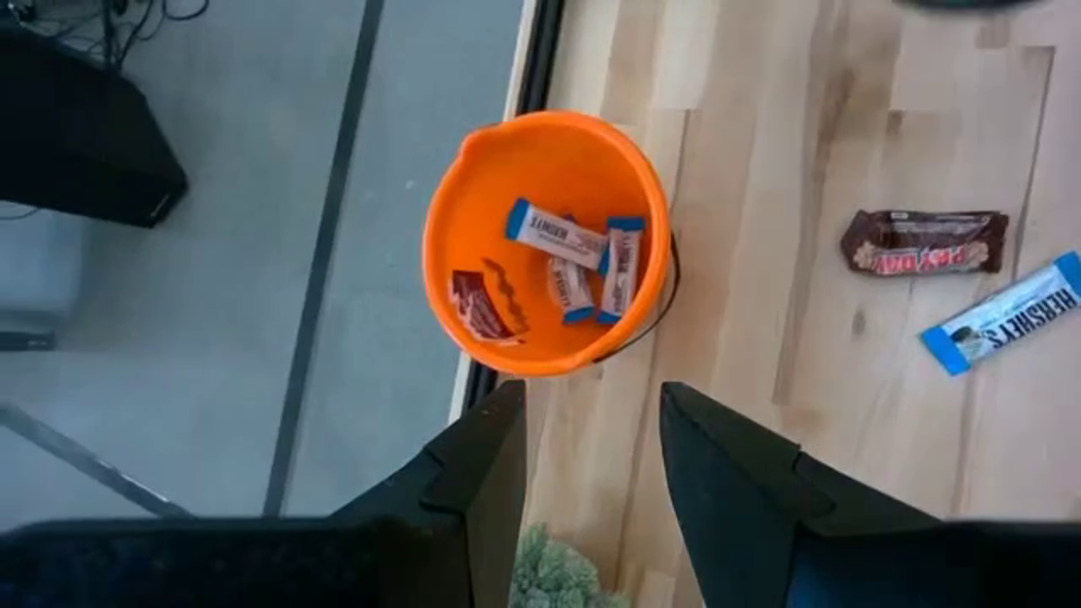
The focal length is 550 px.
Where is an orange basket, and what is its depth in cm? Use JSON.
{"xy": [558, 159], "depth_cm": 38.9}
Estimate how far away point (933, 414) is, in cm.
36.4
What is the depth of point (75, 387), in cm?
218.6
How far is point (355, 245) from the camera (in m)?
1.657
